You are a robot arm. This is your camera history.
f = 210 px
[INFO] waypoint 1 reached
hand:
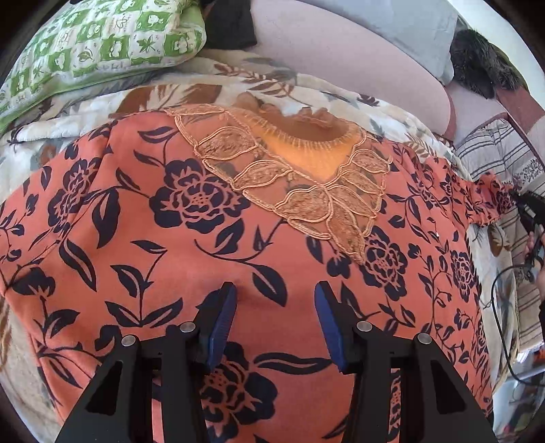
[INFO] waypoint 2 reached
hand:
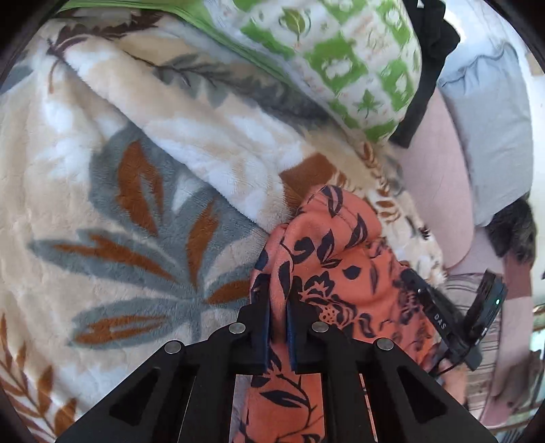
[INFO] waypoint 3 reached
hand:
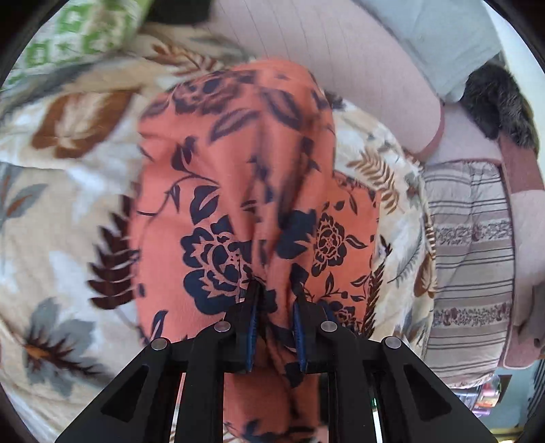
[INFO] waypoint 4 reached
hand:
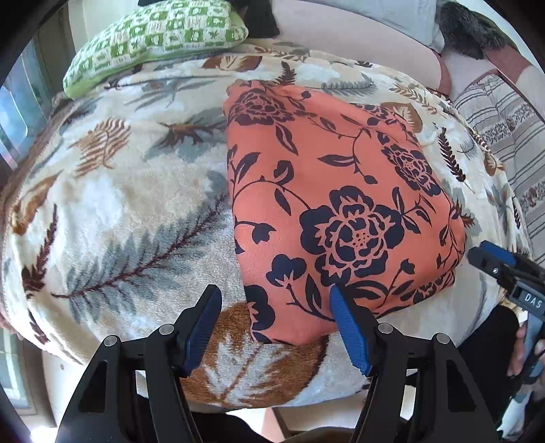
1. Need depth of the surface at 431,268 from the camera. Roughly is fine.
~6 inches
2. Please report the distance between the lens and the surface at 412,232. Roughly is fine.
~6 inches
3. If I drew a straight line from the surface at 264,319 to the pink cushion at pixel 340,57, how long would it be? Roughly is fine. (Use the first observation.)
~24 inches
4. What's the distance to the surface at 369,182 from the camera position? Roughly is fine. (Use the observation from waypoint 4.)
~6 inches
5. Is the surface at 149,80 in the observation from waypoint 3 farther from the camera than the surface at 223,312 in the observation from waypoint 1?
Yes
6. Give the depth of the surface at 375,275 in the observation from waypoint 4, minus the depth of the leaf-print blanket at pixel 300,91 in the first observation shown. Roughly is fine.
-8 inches
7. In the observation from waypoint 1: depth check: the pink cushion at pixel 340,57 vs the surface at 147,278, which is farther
The pink cushion at pixel 340,57
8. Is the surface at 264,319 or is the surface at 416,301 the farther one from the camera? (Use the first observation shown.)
The surface at 416,301
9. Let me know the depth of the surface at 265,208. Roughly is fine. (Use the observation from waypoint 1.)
~7 inches
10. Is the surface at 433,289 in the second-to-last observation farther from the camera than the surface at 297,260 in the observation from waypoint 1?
Yes
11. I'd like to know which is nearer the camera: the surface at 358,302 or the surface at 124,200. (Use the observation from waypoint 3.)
The surface at 124,200
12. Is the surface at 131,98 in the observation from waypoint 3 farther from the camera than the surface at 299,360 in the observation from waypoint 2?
Yes
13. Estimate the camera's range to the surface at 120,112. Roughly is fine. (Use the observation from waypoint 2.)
~3 inches
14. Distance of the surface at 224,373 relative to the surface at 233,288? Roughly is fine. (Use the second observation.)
~3 inches
